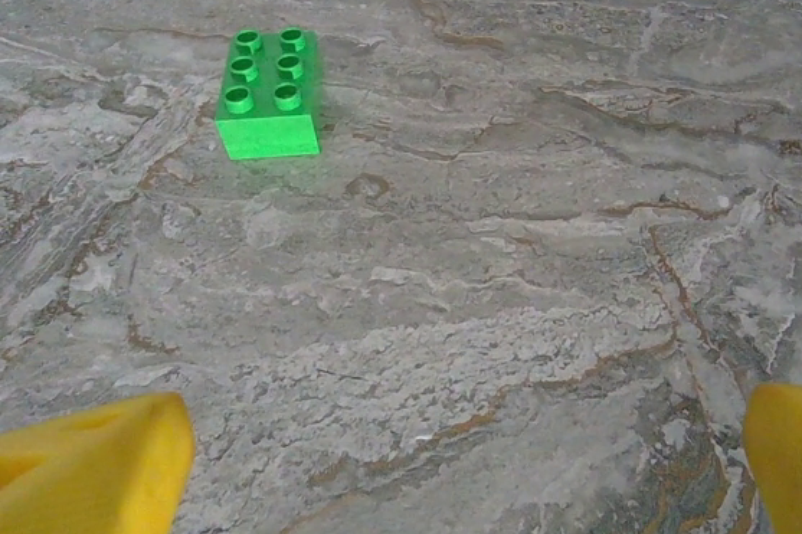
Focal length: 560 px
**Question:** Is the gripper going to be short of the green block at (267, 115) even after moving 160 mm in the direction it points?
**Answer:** No.

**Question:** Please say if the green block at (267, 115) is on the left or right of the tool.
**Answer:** Left.

